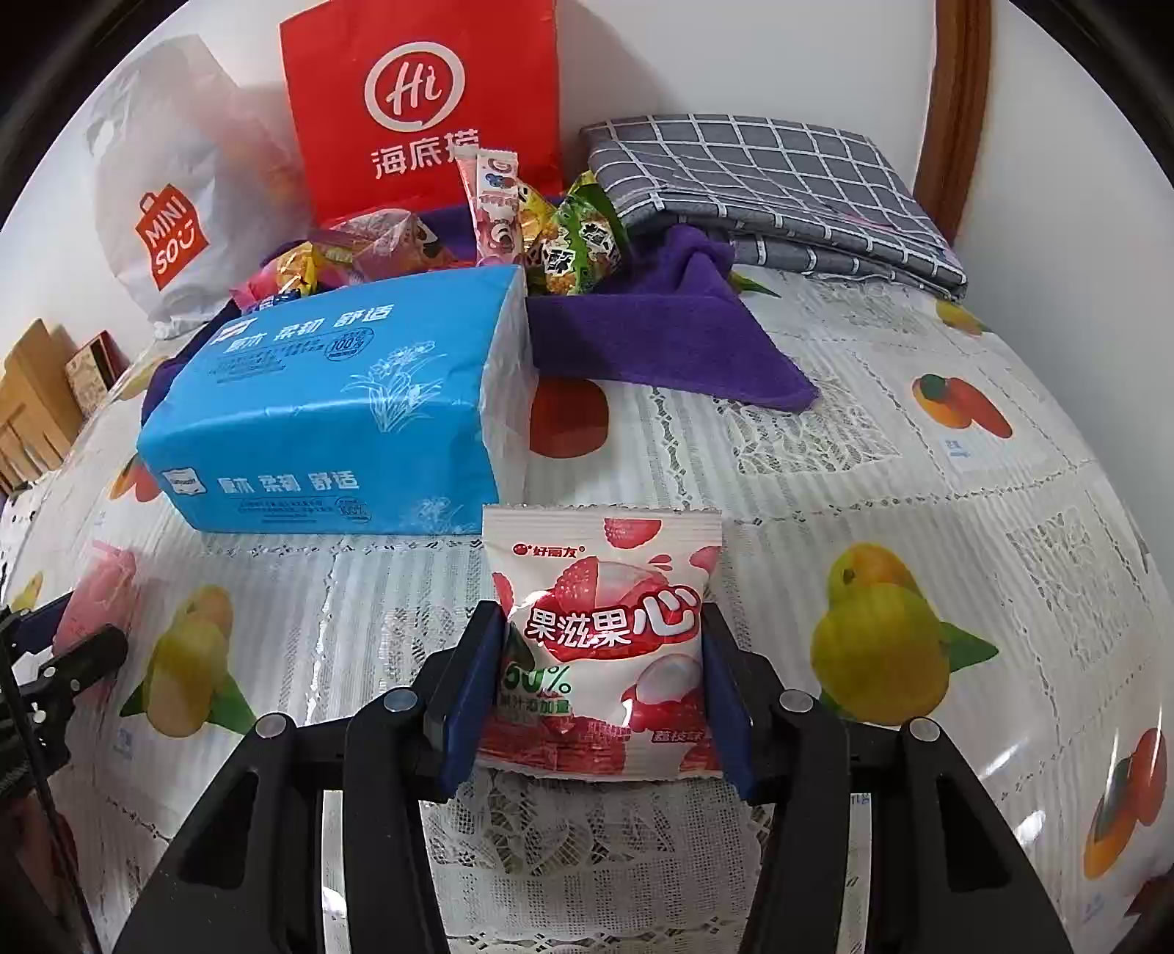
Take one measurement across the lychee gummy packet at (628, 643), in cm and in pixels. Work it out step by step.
Actual span ≈ 4.6 cm
Edges: (506, 642), (701, 644)
Apparent span = sqrt((701 - 506)^2 + (644 - 642)^2) = 195 px
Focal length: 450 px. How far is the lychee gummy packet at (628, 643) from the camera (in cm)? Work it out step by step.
Depth = focal length * actual span / apparent span = 450 * 4.6 / 195 = 10.6 cm
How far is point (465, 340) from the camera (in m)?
0.115
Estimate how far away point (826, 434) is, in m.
0.172
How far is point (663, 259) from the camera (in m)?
0.241
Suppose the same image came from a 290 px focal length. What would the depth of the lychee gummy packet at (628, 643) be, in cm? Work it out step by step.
Depth = focal length * actual span / apparent span = 290 * 4.6 / 195 = 6.8 cm
